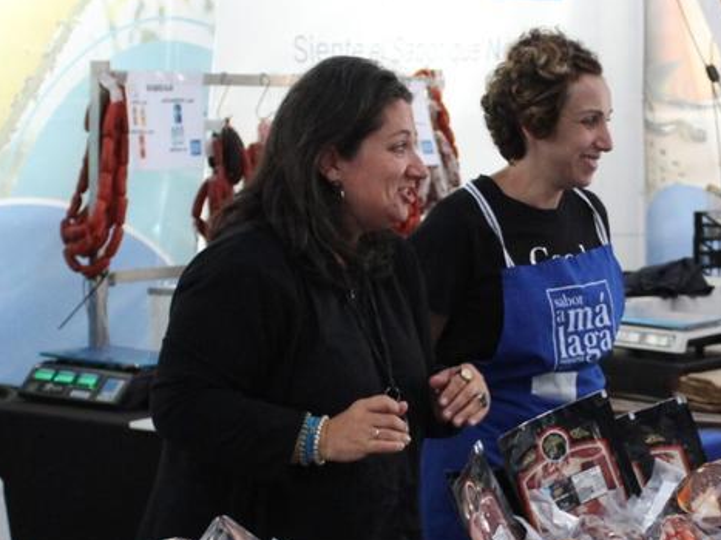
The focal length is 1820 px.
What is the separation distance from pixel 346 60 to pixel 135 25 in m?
3.36

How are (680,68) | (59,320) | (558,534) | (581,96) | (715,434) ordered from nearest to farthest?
1. (558,534)
2. (581,96)
3. (715,434)
4. (59,320)
5. (680,68)

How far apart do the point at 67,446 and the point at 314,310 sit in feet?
8.73

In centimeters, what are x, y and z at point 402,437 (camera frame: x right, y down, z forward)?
(7, 27, 296)

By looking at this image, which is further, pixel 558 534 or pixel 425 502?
pixel 425 502

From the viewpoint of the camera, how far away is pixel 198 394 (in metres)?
3.01

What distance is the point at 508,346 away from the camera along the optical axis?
392 cm

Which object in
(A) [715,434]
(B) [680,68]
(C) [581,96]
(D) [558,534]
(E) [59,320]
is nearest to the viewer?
(D) [558,534]

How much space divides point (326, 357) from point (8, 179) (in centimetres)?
326

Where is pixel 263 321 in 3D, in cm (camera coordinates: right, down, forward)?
(-16, 9, 306)

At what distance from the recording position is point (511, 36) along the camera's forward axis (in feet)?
26.2

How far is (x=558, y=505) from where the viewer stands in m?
3.19

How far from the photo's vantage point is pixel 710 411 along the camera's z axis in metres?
5.45

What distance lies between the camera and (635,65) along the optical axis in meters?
8.88

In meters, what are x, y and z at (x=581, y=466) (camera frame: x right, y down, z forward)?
(0.40, 0.36, 3.26)

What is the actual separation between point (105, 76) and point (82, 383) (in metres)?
0.99

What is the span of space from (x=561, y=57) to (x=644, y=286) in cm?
286

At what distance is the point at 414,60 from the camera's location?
7524 mm

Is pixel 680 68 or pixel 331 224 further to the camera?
pixel 680 68

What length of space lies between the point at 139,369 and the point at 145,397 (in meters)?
0.12

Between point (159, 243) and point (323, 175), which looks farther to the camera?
point (159, 243)

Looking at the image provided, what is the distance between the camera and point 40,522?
18.7ft

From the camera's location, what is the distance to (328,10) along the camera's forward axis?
7117 millimetres
